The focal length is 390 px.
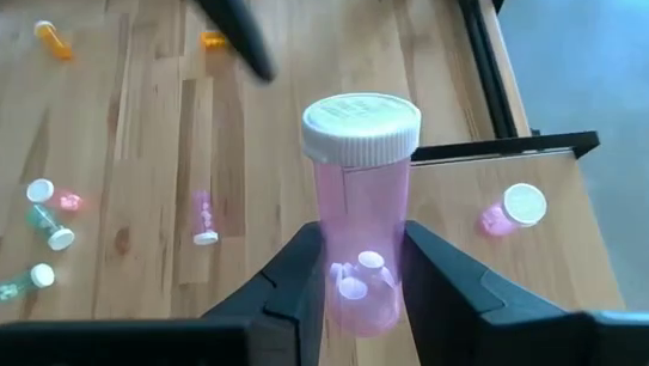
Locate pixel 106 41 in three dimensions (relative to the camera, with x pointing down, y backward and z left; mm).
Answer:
(-215, -580, 329)

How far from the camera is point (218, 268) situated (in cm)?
45.8

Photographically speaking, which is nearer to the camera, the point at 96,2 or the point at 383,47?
the point at 383,47

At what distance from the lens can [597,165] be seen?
4.326 ft

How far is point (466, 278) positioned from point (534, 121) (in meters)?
1.525

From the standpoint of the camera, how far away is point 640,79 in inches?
55.86

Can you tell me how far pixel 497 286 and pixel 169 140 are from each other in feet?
1.682

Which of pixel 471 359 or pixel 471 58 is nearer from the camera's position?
pixel 471 359

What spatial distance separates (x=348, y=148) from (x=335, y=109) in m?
0.014

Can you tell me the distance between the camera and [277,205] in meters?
0.478

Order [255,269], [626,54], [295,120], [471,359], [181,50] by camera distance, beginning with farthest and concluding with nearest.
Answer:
[626,54] > [181,50] > [295,120] > [255,269] > [471,359]

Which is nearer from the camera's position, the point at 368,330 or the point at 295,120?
the point at 368,330

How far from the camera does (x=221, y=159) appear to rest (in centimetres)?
50.3

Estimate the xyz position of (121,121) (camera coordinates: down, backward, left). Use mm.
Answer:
(-85, -532, 279)

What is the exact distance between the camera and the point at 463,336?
0.221ft

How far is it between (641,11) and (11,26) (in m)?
2.046

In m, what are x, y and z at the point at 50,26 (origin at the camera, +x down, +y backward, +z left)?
(-0.232, -0.567, 0.406)

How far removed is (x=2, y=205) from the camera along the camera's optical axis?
1.650ft

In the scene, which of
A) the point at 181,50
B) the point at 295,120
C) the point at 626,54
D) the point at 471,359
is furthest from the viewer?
the point at 626,54

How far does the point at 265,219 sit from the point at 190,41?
299 mm

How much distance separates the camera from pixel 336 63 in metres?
0.539

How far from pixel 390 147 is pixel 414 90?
0.466 metres

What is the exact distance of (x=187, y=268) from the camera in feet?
1.511
